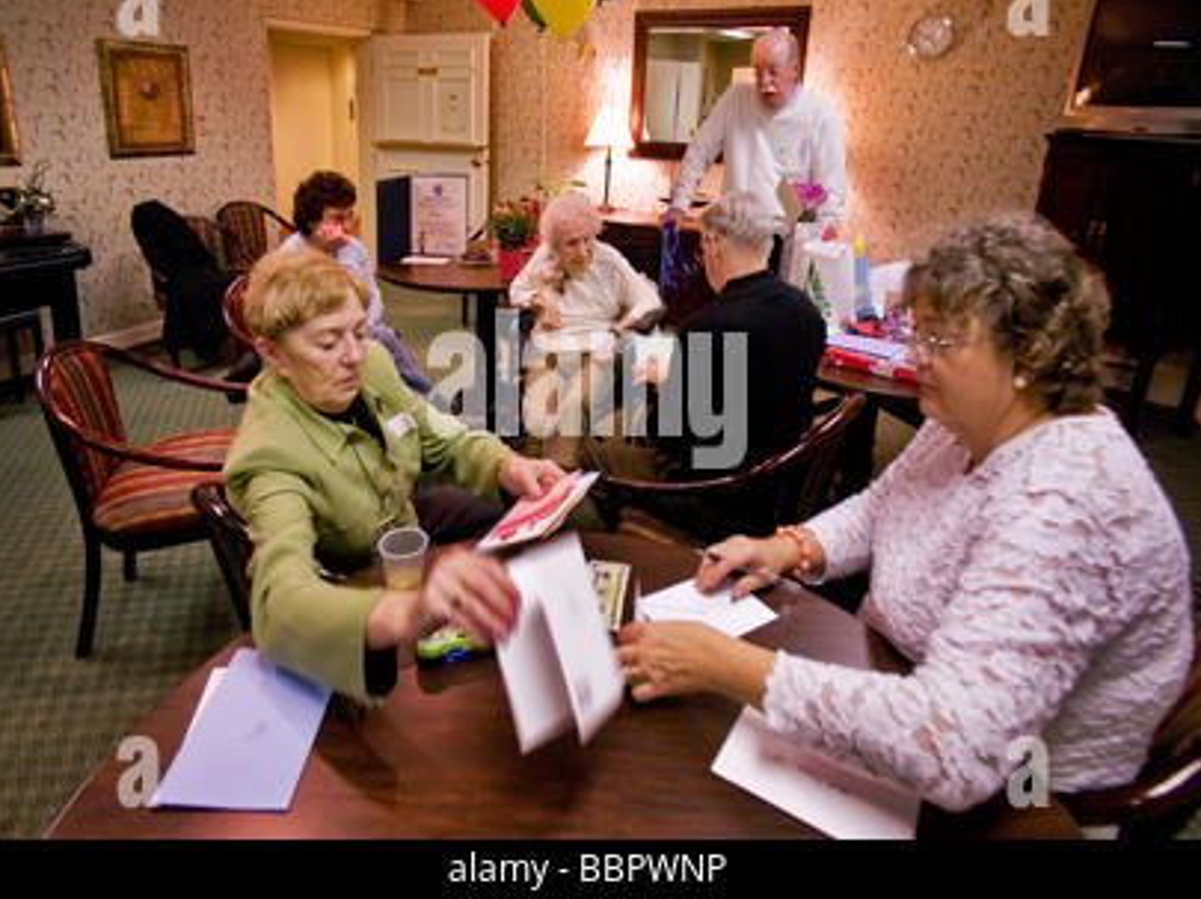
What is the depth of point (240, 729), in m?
1.01
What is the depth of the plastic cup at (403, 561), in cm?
121.1
